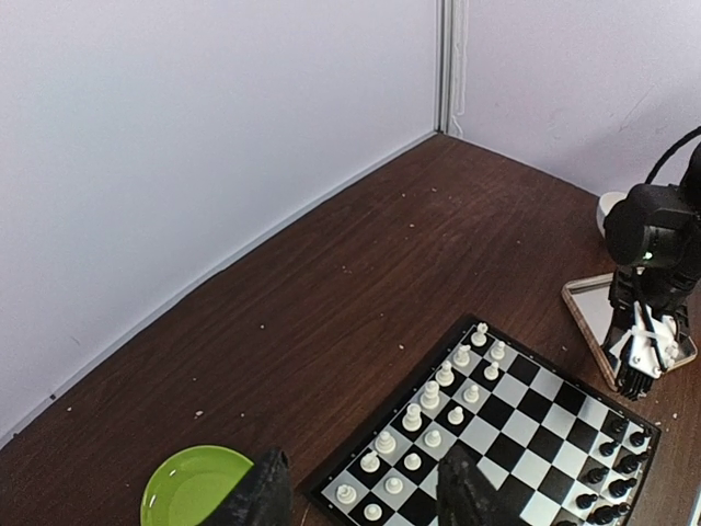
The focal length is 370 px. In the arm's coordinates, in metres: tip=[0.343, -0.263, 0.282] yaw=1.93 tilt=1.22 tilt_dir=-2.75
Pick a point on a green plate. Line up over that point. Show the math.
Green plate: pixel (193, 481)
Going straight down, the gripper lands: below the picture
Offset right in the picture ~ -0.197 m
Offset up in the picture ~ 0.044 m
Picture right, in the arm's axes = (cos(yaw), sin(yaw)) = (cos(1.93), sin(1.93)) = (-0.352, 0.936)
Picture up, in the arm's axes = (-sin(yaw), cos(yaw)) = (-0.936, -0.352)
Move = offset right * picture right + offset up * picture up = -0.197 * (-0.352, 0.936) + 0.044 * (-0.936, -0.352) = (0.028, -0.200) m
Target = tip + move = (0.343, -0.263) + (0.028, -0.200) = (0.371, -0.463) m
Length of the move = sqrt(0.028**2 + (-0.200)**2) = 0.202 m
Lined up already (within 0.02 m)? 0.202 >= 0.02, so no
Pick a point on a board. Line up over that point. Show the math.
Board: pixel (537, 427)
Going straight down, the gripper lands: below the picture
Offset right in the picture ~ 0.159 m
Offset up in the picture ~ 0.096 m
Picture right, in the arm's axes = (cos(yaw), sin(yaw)) = (cos(1.93), sin(1.93)) = (-0.352, 0.936)
Picture up, in the arm's axes = (-sin(yaw), cos(yaw)) = (-0.936, -0.352)
Move = offset right * picture right + offset up * picture up = 0.159 * (-0.352, 0.936) + 0.096 * (-0.936, -0.352) = (-0.146, 0.115) m
Target = tip + move = (0.343, -0.263) + (-0.146, 0.115) = (0.197, -0.148) m
Length of the move = sqrt((-0.146)**2 + 0.115**2) = 0.186 m
Lined up already (within 0.02 m)? 0.186 >= 0.02, so no
